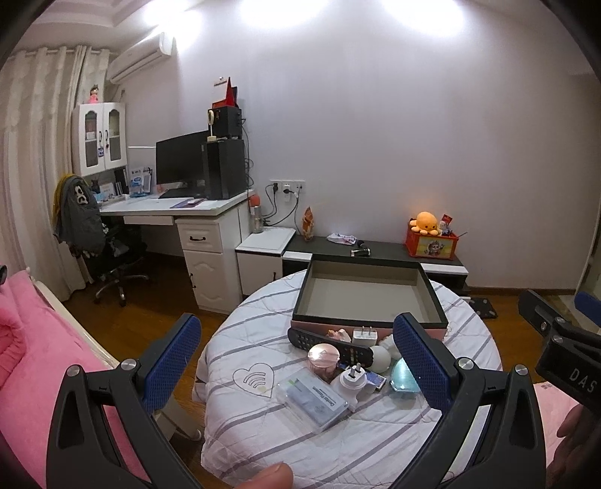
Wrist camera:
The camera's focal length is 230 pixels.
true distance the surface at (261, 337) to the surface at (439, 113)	1.6 metres
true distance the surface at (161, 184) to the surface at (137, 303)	1.0 metres
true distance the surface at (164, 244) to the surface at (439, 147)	2.5 metres
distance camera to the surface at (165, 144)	1.5 metres
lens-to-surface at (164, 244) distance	2.1 metres
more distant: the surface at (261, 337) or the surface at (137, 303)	The surface at (137, 303)
